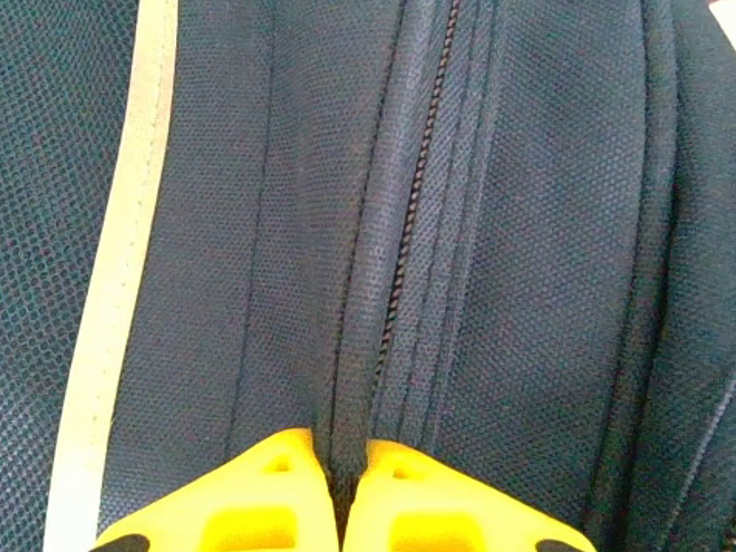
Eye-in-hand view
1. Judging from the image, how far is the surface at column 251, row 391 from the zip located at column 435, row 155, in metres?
Somewhere around 0.056 m.
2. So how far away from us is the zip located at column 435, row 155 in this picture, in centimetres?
9.3 cm, roughly.
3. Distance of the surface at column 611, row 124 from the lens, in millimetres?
Maybe 103 mm.
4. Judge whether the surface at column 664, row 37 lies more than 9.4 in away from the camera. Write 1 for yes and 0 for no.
0
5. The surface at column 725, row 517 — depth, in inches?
About 3.5 in.
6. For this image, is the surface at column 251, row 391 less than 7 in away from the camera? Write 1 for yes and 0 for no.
1
